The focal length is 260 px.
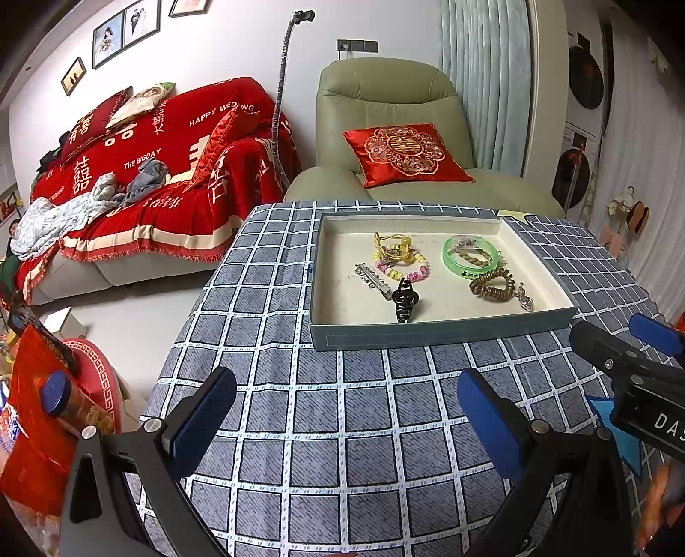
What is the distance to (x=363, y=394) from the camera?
0.196 meters

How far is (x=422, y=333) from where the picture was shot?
21.3cm

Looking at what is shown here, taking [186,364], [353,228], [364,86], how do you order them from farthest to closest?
[364,86] → [353,228] → [186,364]

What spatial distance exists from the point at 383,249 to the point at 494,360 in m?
0.188

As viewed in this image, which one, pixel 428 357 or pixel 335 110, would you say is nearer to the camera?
pixel 428 357

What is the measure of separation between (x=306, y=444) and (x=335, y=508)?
0.171 feet

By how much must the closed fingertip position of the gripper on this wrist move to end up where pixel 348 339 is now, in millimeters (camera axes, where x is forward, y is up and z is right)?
(85, -3, 3)

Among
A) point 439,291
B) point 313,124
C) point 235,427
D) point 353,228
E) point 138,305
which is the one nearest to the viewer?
point 235,427

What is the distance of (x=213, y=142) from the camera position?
0.815 m

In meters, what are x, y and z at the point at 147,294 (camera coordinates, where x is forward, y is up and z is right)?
(1.132, -0.005, -1.066)

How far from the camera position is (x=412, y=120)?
101.4cm

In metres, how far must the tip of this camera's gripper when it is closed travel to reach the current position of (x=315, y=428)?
0.081

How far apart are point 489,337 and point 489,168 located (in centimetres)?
125.8

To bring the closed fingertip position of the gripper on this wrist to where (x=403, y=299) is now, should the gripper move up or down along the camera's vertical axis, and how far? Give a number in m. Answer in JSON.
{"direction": "up", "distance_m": 0.029}

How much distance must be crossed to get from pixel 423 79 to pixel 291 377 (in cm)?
142.6

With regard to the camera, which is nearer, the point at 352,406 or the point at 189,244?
the point at 352,406

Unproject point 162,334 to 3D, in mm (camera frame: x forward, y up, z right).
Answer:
(943, -182, -802)

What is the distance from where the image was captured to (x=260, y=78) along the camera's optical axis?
1.133 m

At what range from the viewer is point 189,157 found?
44.84 inches

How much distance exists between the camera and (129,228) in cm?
79.4

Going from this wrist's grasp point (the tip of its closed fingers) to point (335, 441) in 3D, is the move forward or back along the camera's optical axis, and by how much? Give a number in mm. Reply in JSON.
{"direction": "forward", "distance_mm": 37}

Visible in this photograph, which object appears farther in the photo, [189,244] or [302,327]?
[189,244]

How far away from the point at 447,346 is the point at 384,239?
0.596 feet

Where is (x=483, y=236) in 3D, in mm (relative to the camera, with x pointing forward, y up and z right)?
(375, 90, 222)

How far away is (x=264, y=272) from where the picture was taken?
315mm

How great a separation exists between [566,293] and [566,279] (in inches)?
4.03

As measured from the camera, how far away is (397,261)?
12.46 inches
